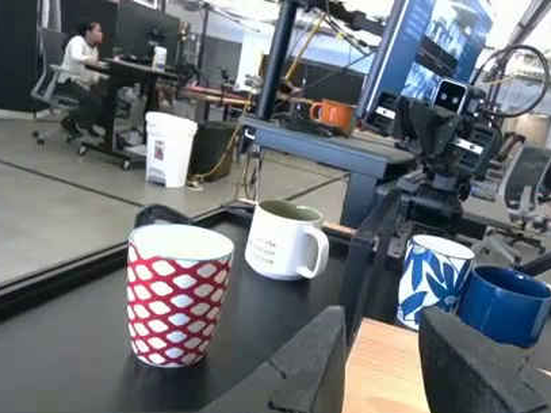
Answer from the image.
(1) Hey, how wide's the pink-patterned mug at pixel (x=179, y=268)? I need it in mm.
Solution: Just about 77mm.
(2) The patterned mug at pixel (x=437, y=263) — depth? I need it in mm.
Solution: Somewhere near 527mm.
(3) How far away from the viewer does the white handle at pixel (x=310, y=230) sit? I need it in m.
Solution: About 0.607m from the camera.
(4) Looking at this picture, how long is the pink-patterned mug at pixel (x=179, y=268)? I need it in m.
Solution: Looks like 0.127m.
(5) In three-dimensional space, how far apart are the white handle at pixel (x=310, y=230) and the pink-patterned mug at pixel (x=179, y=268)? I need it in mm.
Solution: It's about 280mm.
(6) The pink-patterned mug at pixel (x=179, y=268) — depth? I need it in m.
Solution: 0.342m.
